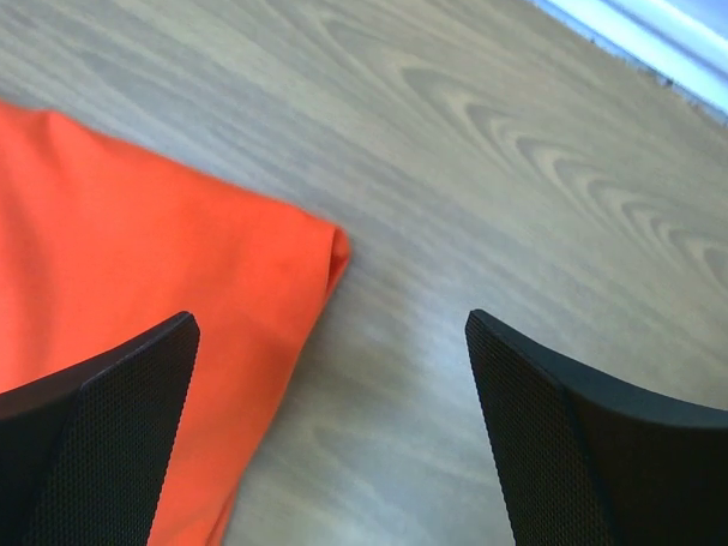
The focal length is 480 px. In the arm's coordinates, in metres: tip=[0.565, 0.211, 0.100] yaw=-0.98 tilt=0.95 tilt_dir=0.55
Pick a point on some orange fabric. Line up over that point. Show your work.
Orange fabric: at (92, 237)
Where the gripper would land: (327, 315)
Error right in the picture ≈ -0.101 m
Error up in the picture ≈ 0.035 m
Picture right, in the arm's axes = (cos(yaw), sin(yaw)) = (cos(-0.98), sin(-0.98)) = (0.557, -0.830)
Picture up, in the arm's axes = (-sin(yaw), cos(yaw)) = (0.830, 0.557)
Move = error right × picture right + error up × picture up = -0.101 × (0.557, -0.830) + 0.035 × (0.830, 0.557) = (-0.027, 0.103) m
New position = tip + move = (0.565, 0.211) + (-0.027, 0.103) = (0.538, 0.314) m
Distance to move = √((-0.027)² + 0.103²) = 0.106 m
Already lined up (within 0.02 m)? 0.106 ≥ 0.02, so no
